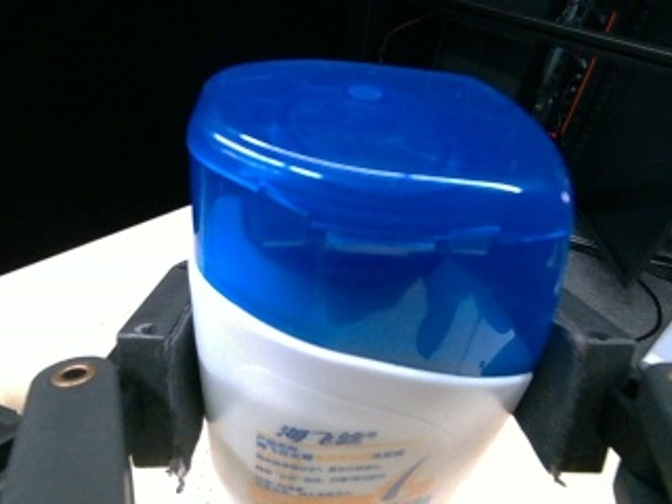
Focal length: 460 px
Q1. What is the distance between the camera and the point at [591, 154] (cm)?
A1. Roughly 163.5 cm from the viewpoint.

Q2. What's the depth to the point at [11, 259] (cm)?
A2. Depth: 73.6 cm.

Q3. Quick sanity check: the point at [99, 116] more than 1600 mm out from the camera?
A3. no

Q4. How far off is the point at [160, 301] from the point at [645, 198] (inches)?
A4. 61.5 in

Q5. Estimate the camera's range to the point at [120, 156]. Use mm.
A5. I'd estimate 804 mm.

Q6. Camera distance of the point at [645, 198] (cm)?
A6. I'd say 134.3 cm.

